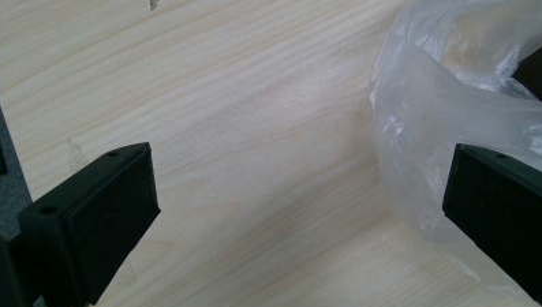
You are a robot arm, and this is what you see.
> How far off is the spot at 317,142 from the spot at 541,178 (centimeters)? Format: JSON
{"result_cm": 10.5}
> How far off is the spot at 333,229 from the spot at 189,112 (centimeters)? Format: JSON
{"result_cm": 10.4}
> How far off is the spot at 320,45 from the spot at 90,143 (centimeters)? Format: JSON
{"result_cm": 14.7}
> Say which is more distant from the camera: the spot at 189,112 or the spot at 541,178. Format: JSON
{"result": "spot at 189,112"}
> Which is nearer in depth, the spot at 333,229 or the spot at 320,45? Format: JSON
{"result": "spot at 333,229"}
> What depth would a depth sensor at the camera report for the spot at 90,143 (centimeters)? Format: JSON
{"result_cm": 17.2}
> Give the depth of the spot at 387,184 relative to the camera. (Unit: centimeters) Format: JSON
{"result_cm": 15.8}
